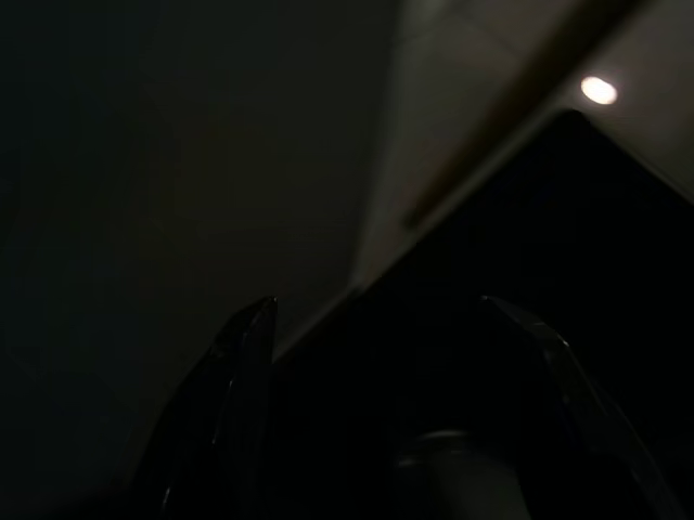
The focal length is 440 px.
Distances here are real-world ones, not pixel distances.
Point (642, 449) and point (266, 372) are 7.2 centimetres apart.
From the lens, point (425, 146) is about 83.3 centimetres away.
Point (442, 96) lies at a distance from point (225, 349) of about 86.1 centimetres.
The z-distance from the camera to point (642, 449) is 6.4 centimetres.
